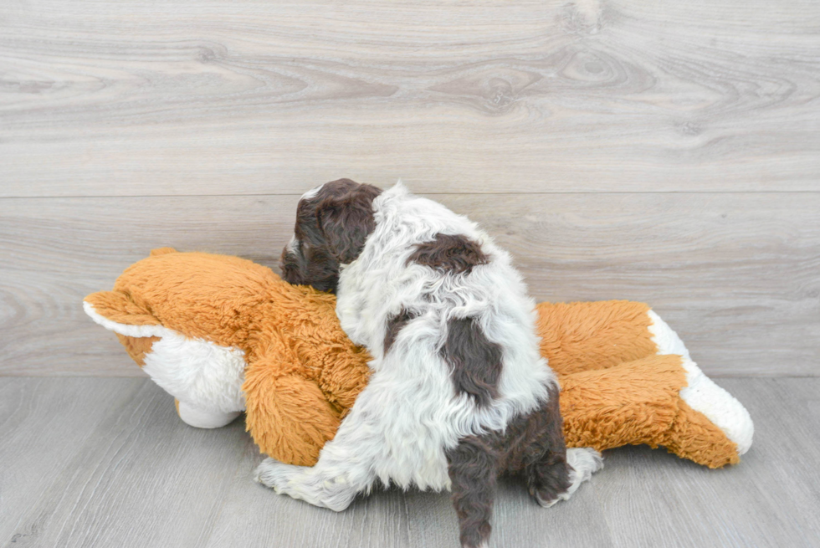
Depth reading at the plush stuffed toy?
It's about 67.3 cm away.
Can you tell how far the surface at (528, 67) is from the camera?
Roughly 73.7 cm from the viewpoint.
Has the surface at (94, 167) got more than 200 cm of space between it and the camera? Answer yes or no.
No
Between the surface at (94, 167) and the plush stuffed toy @ (325, 373), what's the distance?
About 33.8 cm, straight-line.
Report the depth value at the surface at (314, 170).
The depth is 76.9 cm.
Checking: how far is the surface at (229, 388) from my camera right now?
71.0 cm from the camera.
How far is the surface at (528, 67) to the surface at (314, 170)?
approx 23.7 cm
